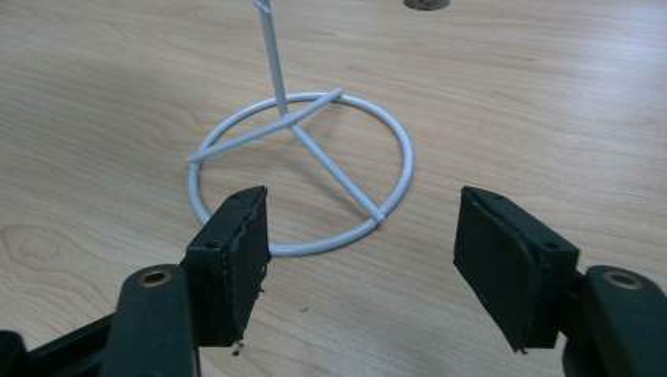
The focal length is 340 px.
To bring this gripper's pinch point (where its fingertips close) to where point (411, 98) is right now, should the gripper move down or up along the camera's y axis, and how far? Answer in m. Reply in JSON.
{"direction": "up", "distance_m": 0.072}

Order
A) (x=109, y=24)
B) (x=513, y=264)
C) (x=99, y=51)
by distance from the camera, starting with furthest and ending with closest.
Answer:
(x=109, y=24), (x=99, y=51), (x=513, y=264)

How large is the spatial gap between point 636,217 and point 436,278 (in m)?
0.11

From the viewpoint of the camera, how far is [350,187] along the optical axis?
0.18m

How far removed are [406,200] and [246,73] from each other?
0.612 feet

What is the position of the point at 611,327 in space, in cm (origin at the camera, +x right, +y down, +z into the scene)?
(4.3, 2.2, 5.3)

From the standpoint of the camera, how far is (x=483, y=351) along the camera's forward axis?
13.2 centimetres

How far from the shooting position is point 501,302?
0.265 feet

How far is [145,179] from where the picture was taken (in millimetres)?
211

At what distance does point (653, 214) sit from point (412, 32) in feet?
0.77

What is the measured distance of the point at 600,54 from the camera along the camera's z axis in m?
0.27

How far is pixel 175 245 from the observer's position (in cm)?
17.6

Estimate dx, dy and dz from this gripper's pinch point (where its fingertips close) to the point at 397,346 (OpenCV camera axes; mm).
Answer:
(17, 57, 24)

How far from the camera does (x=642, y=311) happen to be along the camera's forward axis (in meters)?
0.06

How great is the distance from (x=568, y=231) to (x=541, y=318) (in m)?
0.12

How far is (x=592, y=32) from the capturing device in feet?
0.97

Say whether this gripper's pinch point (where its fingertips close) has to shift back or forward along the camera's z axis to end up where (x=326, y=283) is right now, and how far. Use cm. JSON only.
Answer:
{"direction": "forward", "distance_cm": 4.4}

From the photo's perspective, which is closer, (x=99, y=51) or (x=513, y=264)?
(x=513, y=264)

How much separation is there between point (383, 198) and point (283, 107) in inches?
2.95

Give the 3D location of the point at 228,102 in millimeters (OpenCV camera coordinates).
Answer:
(-80, -65, 262)

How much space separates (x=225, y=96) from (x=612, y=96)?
0.915ft

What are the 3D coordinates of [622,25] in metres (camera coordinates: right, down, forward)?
(0.255, -0.143, 0.300)

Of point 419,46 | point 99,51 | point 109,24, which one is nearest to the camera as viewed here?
point 419,46

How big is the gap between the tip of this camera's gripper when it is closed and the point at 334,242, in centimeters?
5.8

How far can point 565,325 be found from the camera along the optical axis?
69 millimetres

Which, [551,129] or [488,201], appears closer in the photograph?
[488,201]

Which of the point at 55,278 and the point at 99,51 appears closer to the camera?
the point at 55,278
